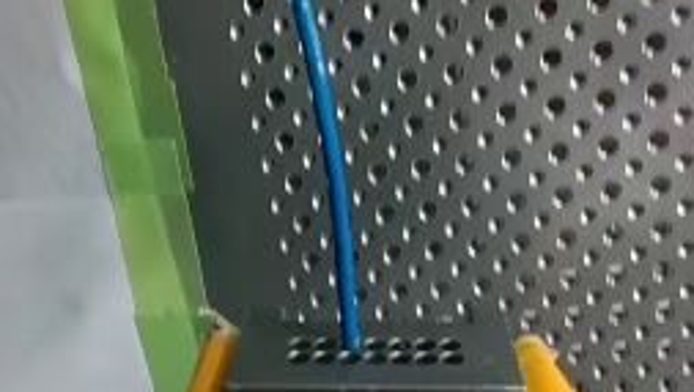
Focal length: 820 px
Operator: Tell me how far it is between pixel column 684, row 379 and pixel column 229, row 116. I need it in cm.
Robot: 24.6 cm.
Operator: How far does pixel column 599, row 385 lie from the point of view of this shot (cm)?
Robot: 39.3 cm.
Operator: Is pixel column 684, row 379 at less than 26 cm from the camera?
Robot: Nope.
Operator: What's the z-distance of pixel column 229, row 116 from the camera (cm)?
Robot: 37.7 cm.
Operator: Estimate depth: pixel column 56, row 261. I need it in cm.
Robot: 42.8 cm.
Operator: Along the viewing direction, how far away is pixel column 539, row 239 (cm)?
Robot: 37.2 cm.
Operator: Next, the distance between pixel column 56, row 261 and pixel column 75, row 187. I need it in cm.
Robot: 4.6 cm.
